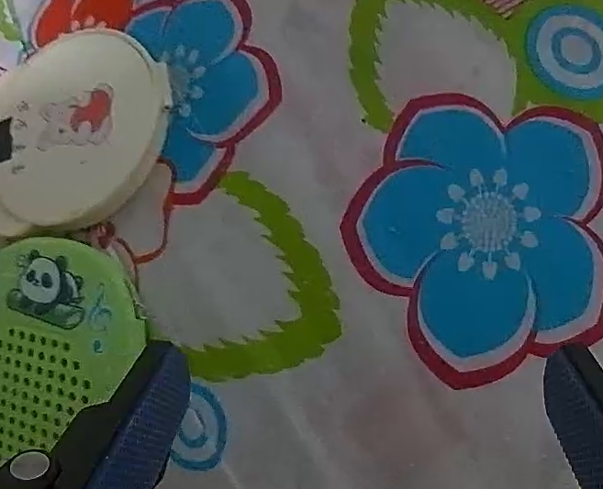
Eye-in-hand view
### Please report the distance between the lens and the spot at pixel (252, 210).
around 16.8 cm

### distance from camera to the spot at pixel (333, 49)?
around 17.5 cm

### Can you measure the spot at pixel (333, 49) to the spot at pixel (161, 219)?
around 7.7 cm

